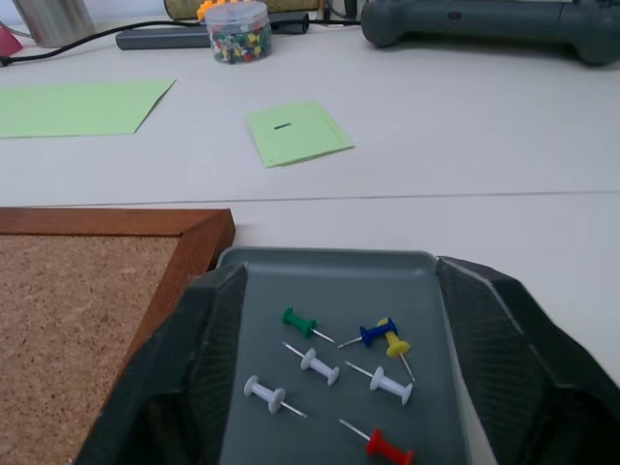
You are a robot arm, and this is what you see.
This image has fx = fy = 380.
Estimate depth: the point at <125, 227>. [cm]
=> Around 18.4 cm.
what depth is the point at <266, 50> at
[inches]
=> Around 15.4 in.
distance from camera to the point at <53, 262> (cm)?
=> Around 17.3 cm.
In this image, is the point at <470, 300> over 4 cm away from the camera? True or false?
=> True.
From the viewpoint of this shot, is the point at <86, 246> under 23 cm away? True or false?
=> True.
